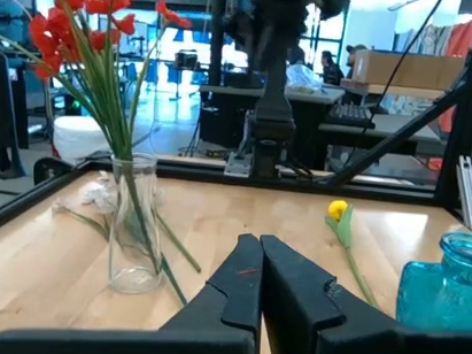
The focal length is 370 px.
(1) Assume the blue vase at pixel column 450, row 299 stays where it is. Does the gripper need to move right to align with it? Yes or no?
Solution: yes
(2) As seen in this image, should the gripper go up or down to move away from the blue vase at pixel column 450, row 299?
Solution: up
